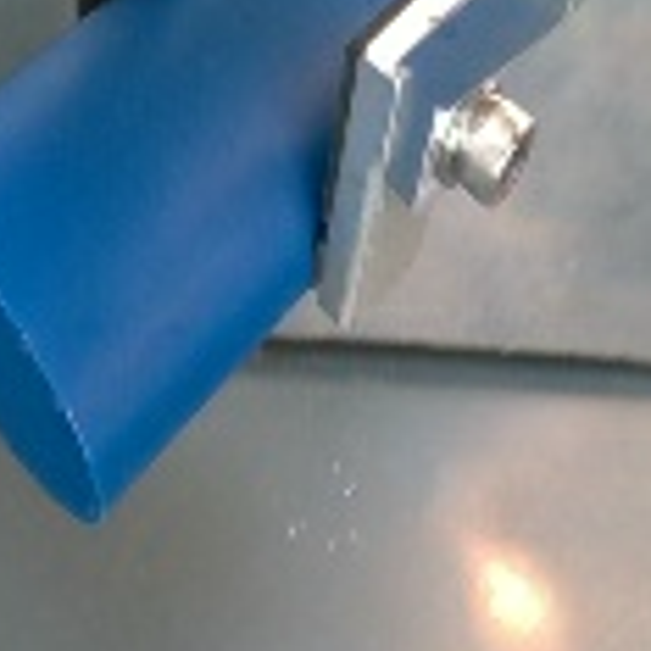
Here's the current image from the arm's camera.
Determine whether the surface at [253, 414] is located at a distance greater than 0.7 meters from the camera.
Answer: no
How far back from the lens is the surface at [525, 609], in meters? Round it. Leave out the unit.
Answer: 0.30
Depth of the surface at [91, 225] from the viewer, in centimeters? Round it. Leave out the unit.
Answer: 12
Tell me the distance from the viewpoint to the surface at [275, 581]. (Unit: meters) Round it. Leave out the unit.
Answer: 0.29
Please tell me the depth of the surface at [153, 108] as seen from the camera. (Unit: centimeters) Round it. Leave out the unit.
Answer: 13
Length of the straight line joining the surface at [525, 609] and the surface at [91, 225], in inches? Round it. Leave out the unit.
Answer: 9
